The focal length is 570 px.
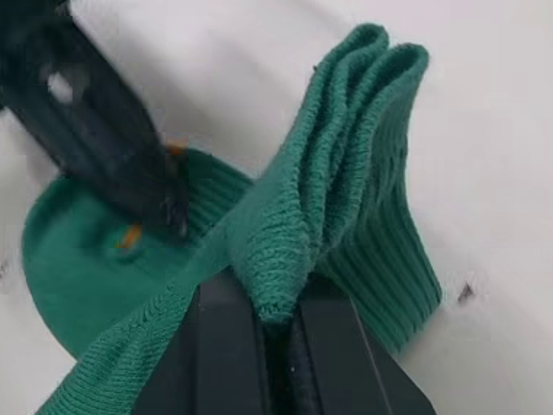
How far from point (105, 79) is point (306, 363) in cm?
12.0

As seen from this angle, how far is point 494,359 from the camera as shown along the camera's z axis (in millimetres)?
157

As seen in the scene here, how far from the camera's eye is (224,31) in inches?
9.65

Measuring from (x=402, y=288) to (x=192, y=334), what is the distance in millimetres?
77

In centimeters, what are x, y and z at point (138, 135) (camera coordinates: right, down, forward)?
(-4.0, -2.0, 16.0)

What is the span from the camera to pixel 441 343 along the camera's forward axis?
0.161 meters

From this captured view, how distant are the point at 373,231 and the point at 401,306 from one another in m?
0.033

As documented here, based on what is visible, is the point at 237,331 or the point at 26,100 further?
the point at 26,100

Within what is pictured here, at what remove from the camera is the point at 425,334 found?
16.3cm

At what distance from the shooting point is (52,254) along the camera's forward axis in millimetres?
177

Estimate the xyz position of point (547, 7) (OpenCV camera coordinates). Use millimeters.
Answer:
(103, -76, 229)

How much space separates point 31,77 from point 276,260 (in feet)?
0.364

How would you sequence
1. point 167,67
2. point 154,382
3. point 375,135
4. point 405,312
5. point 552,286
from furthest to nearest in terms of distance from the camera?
1. point 167,67
2. point 552,286
3. point 405,312
4. point 375,135
5. point 154,382

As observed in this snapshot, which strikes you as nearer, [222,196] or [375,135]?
[375,135]

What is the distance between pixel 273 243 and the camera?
79mm

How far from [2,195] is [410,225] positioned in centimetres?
15.7

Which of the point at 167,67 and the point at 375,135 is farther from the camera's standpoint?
the point at 167,67

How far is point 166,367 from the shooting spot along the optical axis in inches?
2.63

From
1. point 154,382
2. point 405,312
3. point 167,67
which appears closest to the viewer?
point 154,382

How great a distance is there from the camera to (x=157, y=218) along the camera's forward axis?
168 millimetres

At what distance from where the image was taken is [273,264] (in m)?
0.077

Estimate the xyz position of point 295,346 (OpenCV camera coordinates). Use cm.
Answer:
(0.2, 1.7, 7.1)

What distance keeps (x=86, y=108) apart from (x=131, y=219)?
0.038 metres
